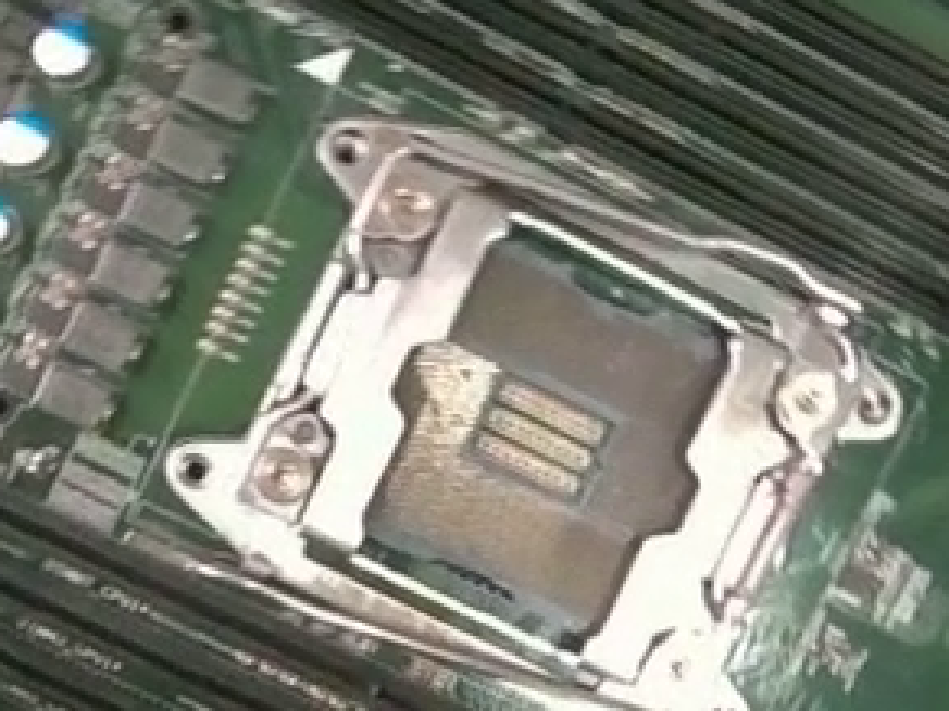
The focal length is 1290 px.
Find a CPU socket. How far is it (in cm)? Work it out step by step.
Pixel: (546, 432)
Opposite edges: (448, 657), (622, 206)
Apparent size = sqrt((622 - 448)^2 + (657 - 206)^2) = 483 px
Physical size ≈ 7.6 cm
Depth = focal length * physical size / apparent size = 1290 * 7.6 / 483 = 20.3 cm
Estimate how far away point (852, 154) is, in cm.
20.5
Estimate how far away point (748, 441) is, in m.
0.203
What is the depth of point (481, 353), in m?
0.203
